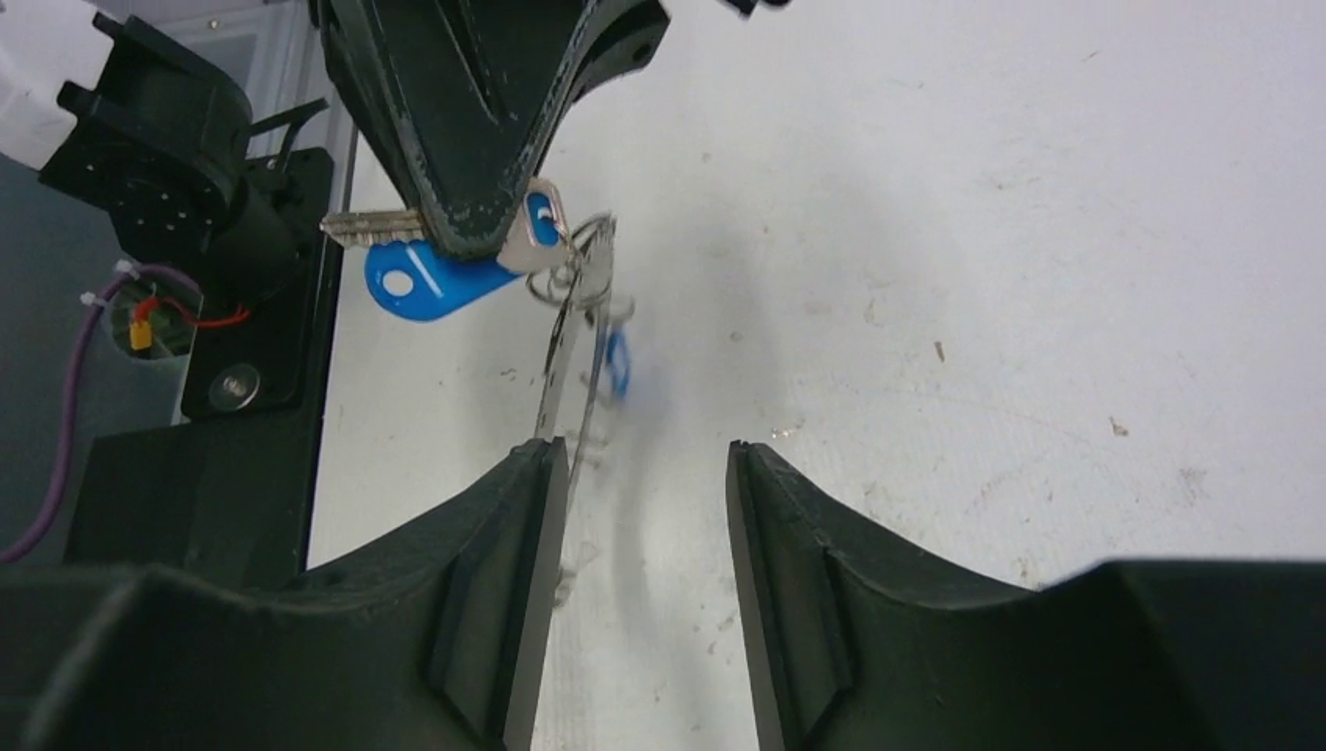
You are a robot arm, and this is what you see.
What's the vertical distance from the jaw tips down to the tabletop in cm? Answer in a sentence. The tips are 19.4 centimeters up.
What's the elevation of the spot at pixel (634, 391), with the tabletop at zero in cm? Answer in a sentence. Its height is 0.0 centimeters.
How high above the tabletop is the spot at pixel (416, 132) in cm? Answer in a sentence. Its height is 23.5 centimeters.
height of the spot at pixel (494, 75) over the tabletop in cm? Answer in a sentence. Its height is 23.0 centimeters.
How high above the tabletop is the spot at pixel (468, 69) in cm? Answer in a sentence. It's 23.3 centimeters up.
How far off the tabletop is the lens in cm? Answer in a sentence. It's 33.5 centimeters up.
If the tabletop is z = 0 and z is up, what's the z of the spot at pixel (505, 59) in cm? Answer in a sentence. Its height is 23.0 centimeters.
